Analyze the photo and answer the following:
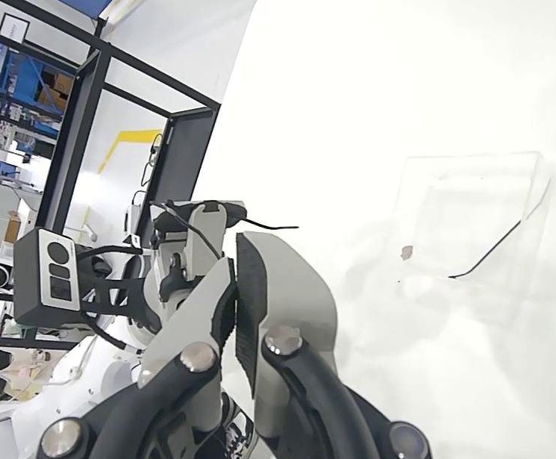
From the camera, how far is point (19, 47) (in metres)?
1.028

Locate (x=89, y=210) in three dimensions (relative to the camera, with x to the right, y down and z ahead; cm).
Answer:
(-194.4, -15.7, 351.0)

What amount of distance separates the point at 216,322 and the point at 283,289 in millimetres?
21

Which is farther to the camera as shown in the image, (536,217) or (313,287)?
(536,217)

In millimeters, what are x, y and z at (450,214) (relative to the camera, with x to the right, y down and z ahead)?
(143, -9, 310)

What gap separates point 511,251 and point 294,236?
22.7cm

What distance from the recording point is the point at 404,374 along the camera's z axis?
0.303m

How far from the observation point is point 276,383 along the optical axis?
8.2cm

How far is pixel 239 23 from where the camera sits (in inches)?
93.24

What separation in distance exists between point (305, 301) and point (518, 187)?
256 millimetres

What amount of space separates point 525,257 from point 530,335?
5.4 cm

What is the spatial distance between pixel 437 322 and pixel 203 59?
276.0cm

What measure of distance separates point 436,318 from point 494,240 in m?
0.075

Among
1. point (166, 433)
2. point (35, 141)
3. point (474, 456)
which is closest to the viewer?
point (166, 433)

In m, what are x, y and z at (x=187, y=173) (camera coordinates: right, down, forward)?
(-0.326, -0.180, 1.249)

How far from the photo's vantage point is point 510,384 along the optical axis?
25.0 cm

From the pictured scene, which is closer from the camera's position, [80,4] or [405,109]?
[405,109]

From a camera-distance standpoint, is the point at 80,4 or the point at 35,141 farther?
the point at 80,4

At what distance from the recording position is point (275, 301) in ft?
0.304

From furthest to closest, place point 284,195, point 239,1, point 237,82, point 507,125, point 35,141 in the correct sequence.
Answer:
point 35,141, point 239,1, point 237,82, point 284,195, point 507,125

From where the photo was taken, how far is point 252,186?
20.61 inches

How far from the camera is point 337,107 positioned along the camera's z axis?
44.3cm

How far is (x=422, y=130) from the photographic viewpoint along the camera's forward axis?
1.148 ft
